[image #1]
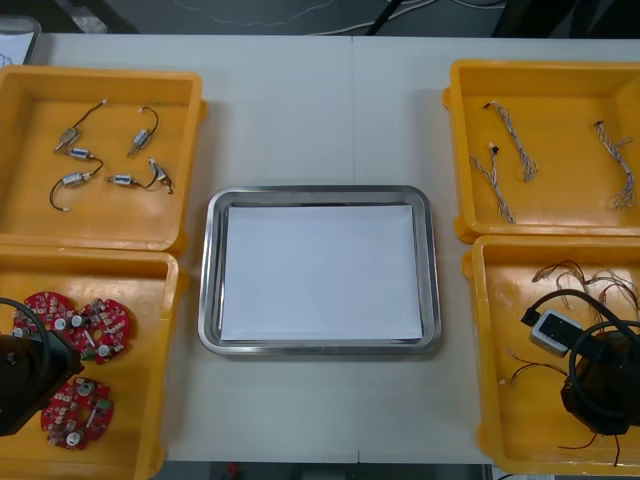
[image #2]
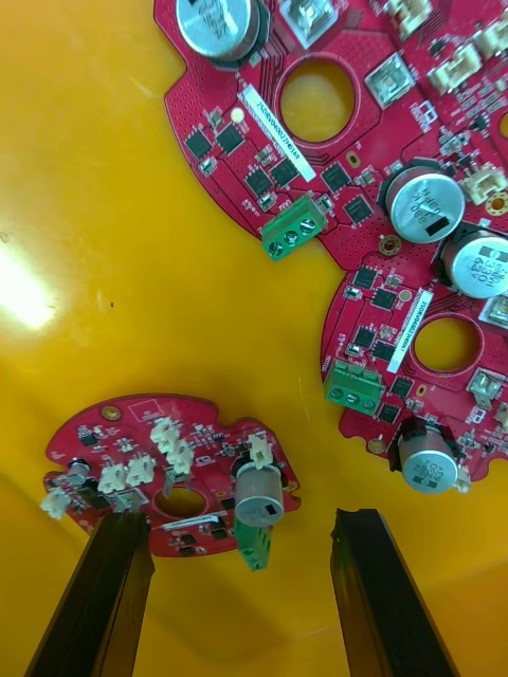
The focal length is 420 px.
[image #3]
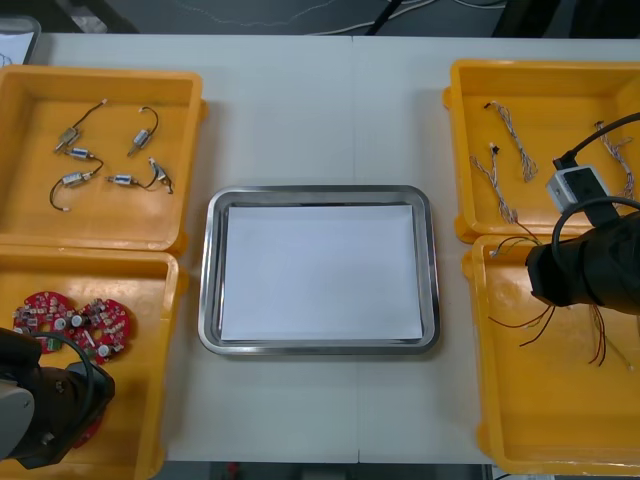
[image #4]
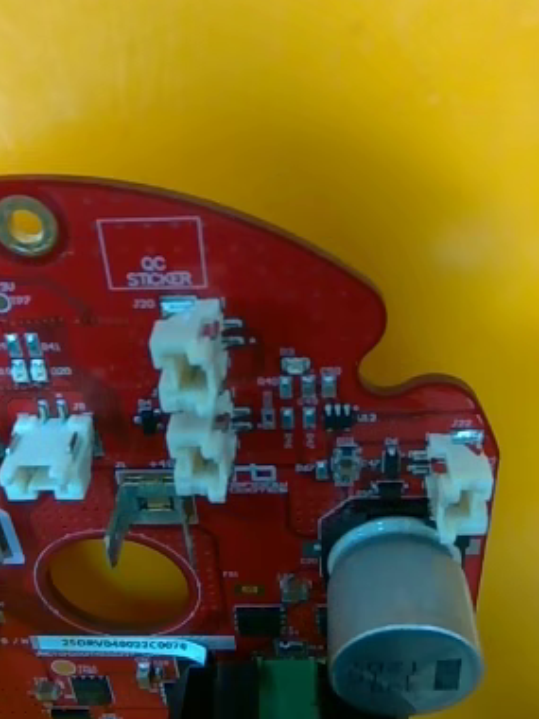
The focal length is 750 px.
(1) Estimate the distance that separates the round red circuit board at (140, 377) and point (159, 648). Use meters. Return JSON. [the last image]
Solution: {"answer_m": 0.043}
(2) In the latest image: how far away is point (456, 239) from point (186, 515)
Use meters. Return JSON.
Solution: {"answer_m": 0.046}
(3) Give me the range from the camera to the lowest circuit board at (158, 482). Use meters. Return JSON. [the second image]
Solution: {"answer_m": 0.152}
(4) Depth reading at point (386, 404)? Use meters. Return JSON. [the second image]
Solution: {"answer_m": 0.137}
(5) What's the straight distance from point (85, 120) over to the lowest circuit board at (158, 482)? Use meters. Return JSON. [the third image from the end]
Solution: {"answer_m": 0.121}
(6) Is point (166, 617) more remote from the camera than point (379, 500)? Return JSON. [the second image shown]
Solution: {"answer": true}
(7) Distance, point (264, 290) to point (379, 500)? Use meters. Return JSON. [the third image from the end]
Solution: {"answer_m": 0.098}
